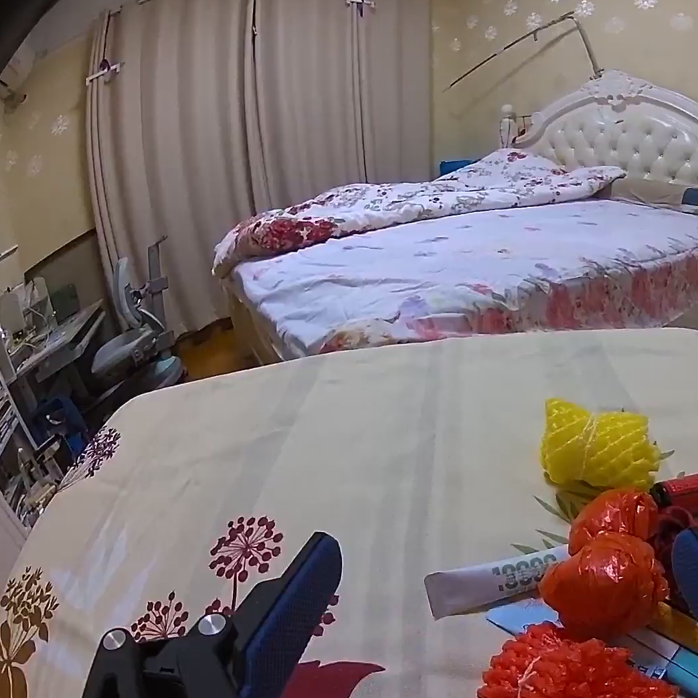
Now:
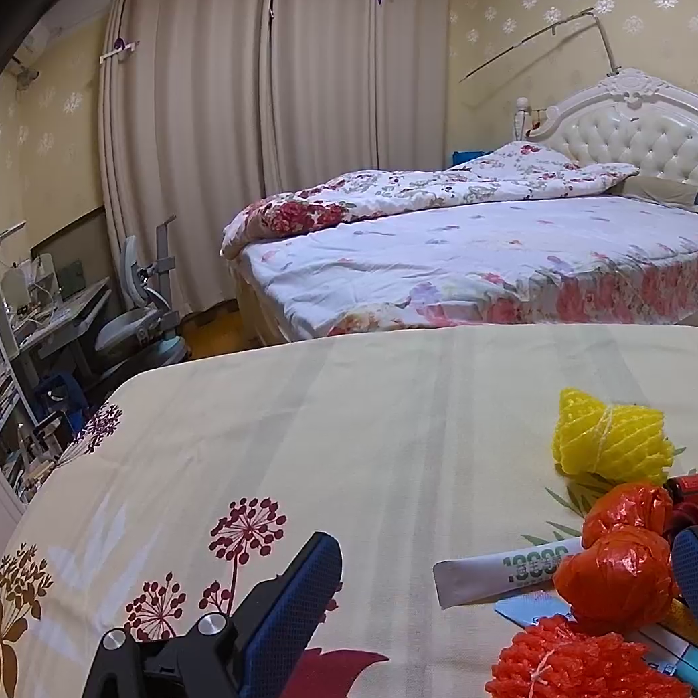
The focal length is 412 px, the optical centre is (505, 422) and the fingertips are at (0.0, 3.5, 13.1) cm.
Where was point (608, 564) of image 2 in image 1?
[590, 571]
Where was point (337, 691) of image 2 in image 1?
out of view
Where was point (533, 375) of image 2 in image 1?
[520, 385]
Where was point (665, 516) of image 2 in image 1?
[650, 521]
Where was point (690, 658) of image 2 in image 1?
[681, 660]
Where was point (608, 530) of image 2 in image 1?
[593, 537]
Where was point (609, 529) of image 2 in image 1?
[594, 536]
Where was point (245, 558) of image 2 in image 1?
[244, 575]
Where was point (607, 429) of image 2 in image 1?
[592, 437]
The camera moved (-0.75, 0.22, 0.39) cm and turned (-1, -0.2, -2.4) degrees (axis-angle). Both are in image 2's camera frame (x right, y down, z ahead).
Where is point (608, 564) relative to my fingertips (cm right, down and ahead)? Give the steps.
Match in image 1: (590, 571)
Lens distortion: small
With the camera's turn undone = (590, 571) rotated by (1, 0.2, 2.4) degrees = (585, 566)
Parallax in x = 585 − 608 = -23 px
Pixels from centre = 585 − 505 = 80 px
Depth = (focal length × move right − pixels from centre × move ahead) / parallax = (412 × (-0.75) − 80 × 0.39) / (-23) = (-309 − 31.2) / (-23) = -340.2 / (-23) = 14.8 cm
Right of the camera ≈ 4.0 cm
Down from the camera ≈ 5.5 cm
From the fingertips = (right, down, depth) − fingertips = (4.0, 5.5, 14.8) − (0.0, 3.5, 13.1) = (4.0, 2.0, 1.7) cm
Would closing now pinch that exact spot? no
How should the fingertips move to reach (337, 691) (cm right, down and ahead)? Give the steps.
Match in image 1: out of view, so can't triangulate
Depth by eye ≈ 14.4 cm
Right of the camera ≈ -7.5 cm
Down from the camera ≈ 12.1 cm
From the fingertips = (right, down, depth) − fingertips = (-7.5, 12.1, 14.4) − (0.0, 3.5, 13.1) = (-7.5, 8.6, 1.3) cm
Would closing now pinch that exact spot? no
